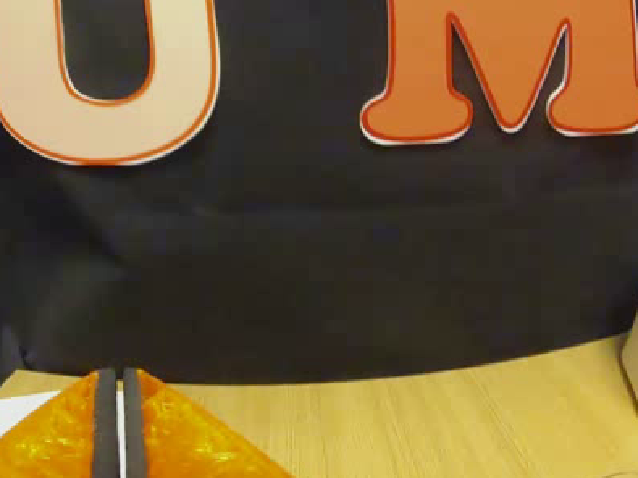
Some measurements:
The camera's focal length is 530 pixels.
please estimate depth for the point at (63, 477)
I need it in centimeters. 9.4 cm
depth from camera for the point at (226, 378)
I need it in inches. 27.6 in
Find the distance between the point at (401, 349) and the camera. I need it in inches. 26.8 in
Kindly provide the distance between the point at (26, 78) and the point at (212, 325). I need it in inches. 16.2 in
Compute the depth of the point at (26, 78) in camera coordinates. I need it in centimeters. 48.9 cm
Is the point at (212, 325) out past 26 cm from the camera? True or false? true
